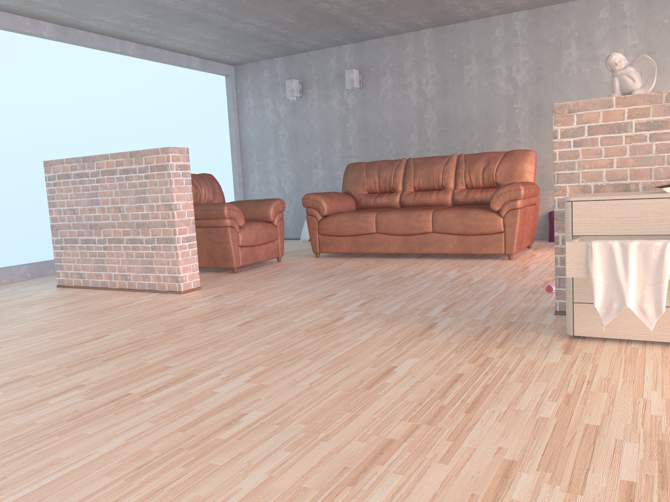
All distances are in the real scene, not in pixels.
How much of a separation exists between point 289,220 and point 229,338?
5278 millimetres

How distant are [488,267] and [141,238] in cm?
271

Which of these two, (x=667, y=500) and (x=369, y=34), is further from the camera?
(x=369, y=34)

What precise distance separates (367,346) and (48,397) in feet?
4.21

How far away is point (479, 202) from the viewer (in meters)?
5.58

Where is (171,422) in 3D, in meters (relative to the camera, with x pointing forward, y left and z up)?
(1.85, 0.52, -0.55)

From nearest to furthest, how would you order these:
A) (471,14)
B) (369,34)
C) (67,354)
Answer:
(67,354) → (471,14) → (369,34)

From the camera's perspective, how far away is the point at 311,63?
24.9ft

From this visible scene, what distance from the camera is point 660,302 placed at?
6.96 feet

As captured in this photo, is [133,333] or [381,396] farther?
[133,333]

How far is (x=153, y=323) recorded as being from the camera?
3302mm

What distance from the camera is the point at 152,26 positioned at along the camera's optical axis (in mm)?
6035

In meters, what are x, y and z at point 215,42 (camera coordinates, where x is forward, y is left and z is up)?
(6.82, 1.40, 2.46)

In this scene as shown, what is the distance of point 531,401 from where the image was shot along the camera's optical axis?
72.8 inches

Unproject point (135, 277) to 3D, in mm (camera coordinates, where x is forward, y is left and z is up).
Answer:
(4422, 1518, -202)

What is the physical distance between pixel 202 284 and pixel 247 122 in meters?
4.16

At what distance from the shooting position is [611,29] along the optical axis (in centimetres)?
587

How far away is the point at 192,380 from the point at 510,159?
422 centimetres

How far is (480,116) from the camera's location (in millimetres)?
6613

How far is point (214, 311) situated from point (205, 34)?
13.4ft

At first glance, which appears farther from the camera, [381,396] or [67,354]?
[67,354]

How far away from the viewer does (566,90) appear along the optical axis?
6.15 metres

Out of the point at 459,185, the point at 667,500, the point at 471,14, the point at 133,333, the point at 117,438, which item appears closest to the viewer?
the point at 667,500
